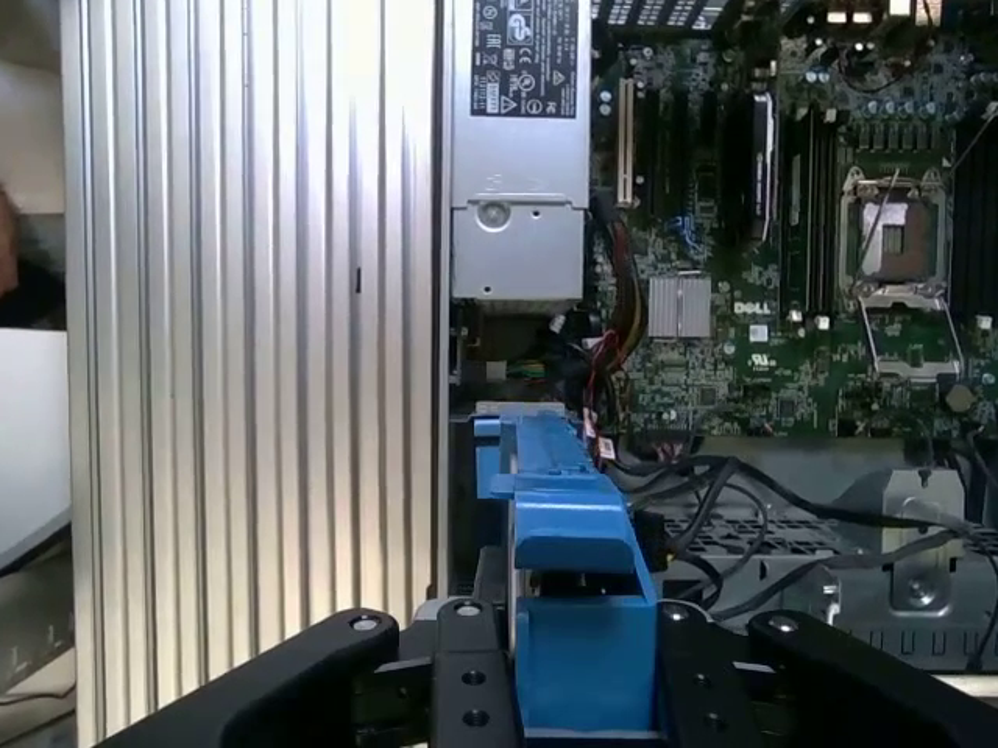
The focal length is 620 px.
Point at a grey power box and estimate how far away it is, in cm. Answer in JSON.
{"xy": [521, 50], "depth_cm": 29.3}
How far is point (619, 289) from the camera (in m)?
0.377
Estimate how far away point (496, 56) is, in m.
0.292
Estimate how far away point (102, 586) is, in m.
0.452
